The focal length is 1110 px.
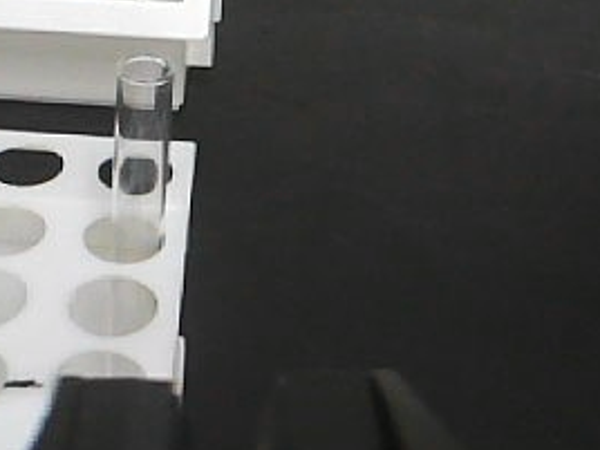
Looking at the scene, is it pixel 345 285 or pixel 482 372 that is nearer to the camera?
pixel 482 372

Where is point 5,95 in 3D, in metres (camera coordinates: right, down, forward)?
(-0.145, -0.064, 0.534)

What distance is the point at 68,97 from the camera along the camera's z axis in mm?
534

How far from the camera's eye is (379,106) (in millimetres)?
563

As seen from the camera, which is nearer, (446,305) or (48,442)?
(48,442)

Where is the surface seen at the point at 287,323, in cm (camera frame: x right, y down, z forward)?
(-0.5, 3.8, 43.2)

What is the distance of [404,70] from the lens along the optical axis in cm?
59.4

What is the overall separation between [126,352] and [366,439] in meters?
0.184

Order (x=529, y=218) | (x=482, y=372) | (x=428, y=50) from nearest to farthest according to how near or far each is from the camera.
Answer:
(x=482, y=372) → (x=529, y=218) → (x=428, y=50)

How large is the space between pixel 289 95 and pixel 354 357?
18.5cm

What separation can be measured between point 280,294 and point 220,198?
0.067m

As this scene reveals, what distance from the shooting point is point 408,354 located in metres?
0.425

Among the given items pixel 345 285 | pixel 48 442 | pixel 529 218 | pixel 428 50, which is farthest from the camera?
pixel 428 50

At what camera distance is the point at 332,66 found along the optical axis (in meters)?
0.592

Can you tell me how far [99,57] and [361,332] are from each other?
0.187 metres

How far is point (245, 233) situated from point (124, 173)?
0.175 metres

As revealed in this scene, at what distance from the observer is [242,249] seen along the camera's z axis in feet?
1.523

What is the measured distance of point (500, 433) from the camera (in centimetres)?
39.9

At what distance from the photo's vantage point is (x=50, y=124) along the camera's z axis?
522 mm

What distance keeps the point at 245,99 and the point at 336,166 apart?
7.0 centimetres

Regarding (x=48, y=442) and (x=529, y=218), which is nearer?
(x=48, y=442)

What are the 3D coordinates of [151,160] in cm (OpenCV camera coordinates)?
(-4.1, -1.8, 30.1)

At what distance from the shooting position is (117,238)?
0.311 meters
